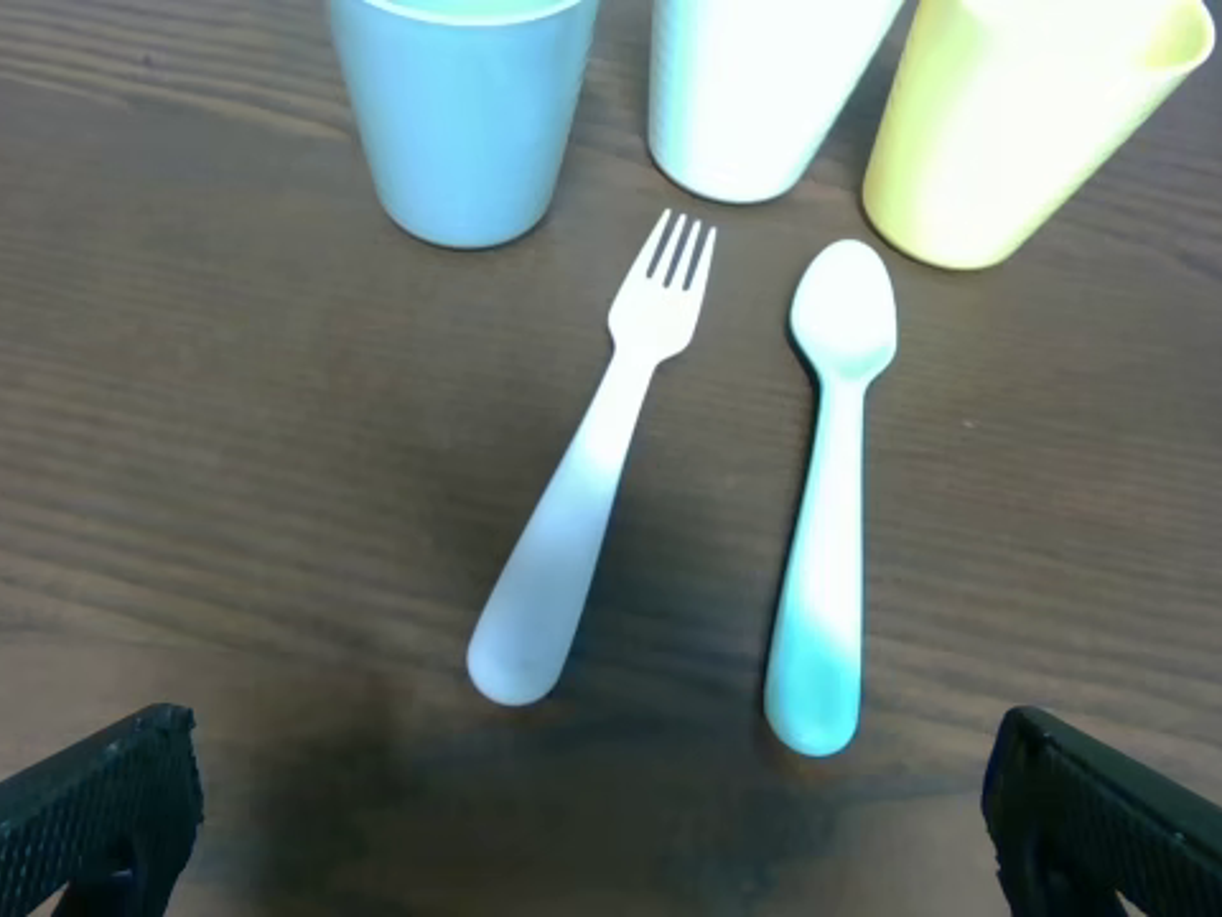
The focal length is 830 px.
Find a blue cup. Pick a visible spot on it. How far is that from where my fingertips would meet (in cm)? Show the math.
Where the fingertips would meet: at (572, 753), depth ≈ 9.5 cm
Blue cup: at (464, 67), depth ≈ 19.7 cm
Ahead = object depth − fingertip depth = 19.7 − 9.5 = 10.2 cm
Right of the fingertips ≈ -2.7 cm
Down from the fingertips ≈ -12.8 cm
Straight-line distance = √(ahead² + right² + down²) = √(10.2² + (-2.7)² + (-12.8)²) = 16.6 cm
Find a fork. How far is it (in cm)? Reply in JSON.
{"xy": [520, 640], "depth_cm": 19.3}
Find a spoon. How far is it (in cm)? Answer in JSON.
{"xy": [843, 314], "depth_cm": 25.3}
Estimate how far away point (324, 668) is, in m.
0.189
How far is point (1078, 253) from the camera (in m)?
0.294
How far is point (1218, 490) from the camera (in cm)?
24.4
